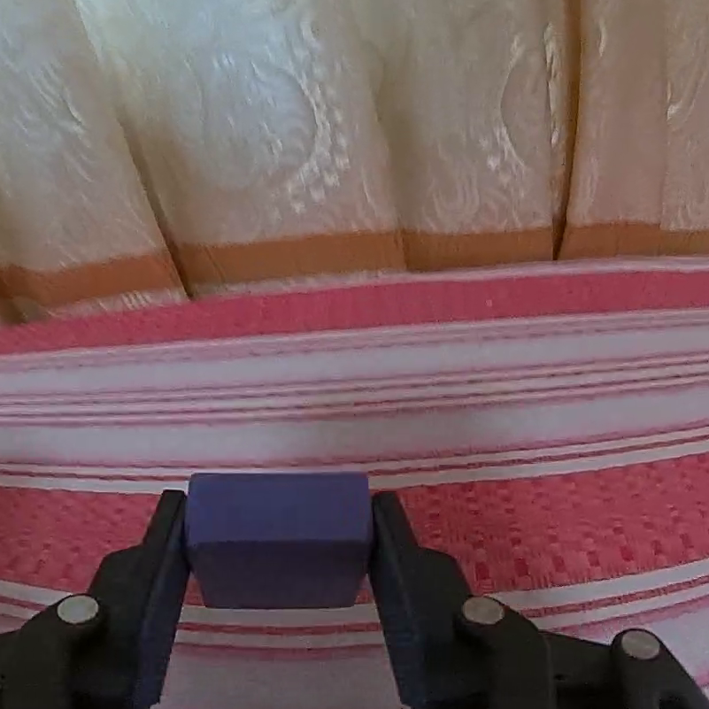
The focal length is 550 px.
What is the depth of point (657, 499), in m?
0.170
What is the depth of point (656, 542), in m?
0.155
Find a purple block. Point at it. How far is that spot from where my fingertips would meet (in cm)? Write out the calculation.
Where the fingertips would meet: at (280, 515), depth ≈ 12.9 cm
Purple block: at (276, 538), depth ≈ 10.2 cm
Forward = object depth - fingertip depth = 10.2 - 12.9 = -2.7 cm
Right of the fingertips ≈ -0.1 cm
Down from the fingertips ≈ -0.3 cm
Total distance = sqrt(forward^2 + right^2 + down^2) = sqrt((-2.7)^2 + (-0.1)^2 + (-0.3)^2) = 2.7 cm
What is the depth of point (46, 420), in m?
0.277
